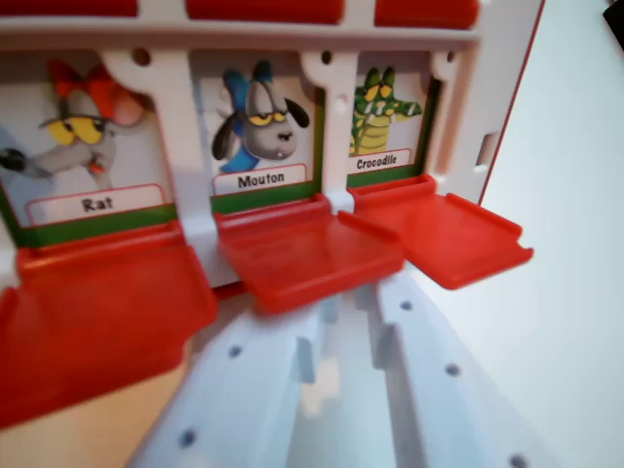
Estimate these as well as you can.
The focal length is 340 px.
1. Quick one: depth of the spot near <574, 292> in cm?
12.4 cm
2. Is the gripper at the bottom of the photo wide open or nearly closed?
Nearly closed
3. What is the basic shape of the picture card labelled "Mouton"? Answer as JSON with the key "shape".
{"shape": "rectangle"}
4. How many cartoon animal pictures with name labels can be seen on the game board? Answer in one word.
Three
